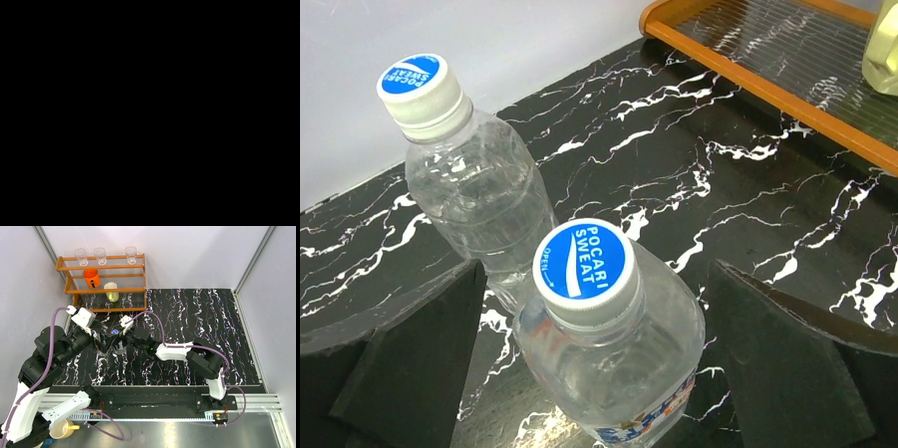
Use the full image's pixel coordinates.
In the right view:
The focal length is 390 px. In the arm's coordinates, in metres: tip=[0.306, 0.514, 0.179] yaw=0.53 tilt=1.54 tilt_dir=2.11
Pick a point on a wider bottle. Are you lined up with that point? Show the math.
Wider bottle: pixel (617, 365)
Where the gripper would land if lowered vertically: (629, 386)
Error right in the picture ≈ 0.009 m (measured in the arm's xy plane; from this camera angle, the point appears left of the landing spot)
Error up in the picture ≈ -0.038 m (measured in the arm's xy plane; from this camera angle, the point appears above the landing spot)
Picture right, in the arm's axes = (cos(yaw), sin(yaw)) = (cos(0.53), sin(0.53)) = (0.863, 0.506)
Picture up, in the arm's axes = (-sin(yaw), cos(yaw)) = (-0.506, 0.863)
Move = error right * picture right + error up * picture up = 0.009 * (0.863, 0.506) + (-0.038) * (-0.506, 0.863) = (0.027, -0.028) m
Target = tip + move = (0.306, 0.514) + (0.027, -0.028) = (0.333, 0.486) m
Length of the move = sqrt(0.027^2 + (-0.028)^2) = 0.039 m
Lined up (within 0.02 m)? 0.039 >= 0.02, so no
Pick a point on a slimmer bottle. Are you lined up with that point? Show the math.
Slimmer bottle: pixel (487, 200)
Where the gripper would land if lowered vertically: (629, 386)
Error right in the picture ≈ -0.051 m
Error up in the picture ≈ 0.046 m
Picture right, in the arm's axes = (cos(yaw), sin(yaw)) = (cos(0.53), sin(0.53)) = (0.863, 0.506)
Picture up, in the arm's axes = (-sin(yaw), cos(yaw)) = (-0.506, 0.863)
Move = error right * picture right + error up * picture up = -0.051 * (0.863, 0.506) + 0.046 * (-0.506, 0.863) = (-0.067, 0.014) m
Target = tip + move = (0.306, 0.514) + (-0.067, 0.014) = (0.239, 0.528) m
Length of the move = sqrt((-0.067)^2 + 0.014^2) = 0.068 m
Lined up (within 0.02 m)? 0.068 >= 0.02, so no
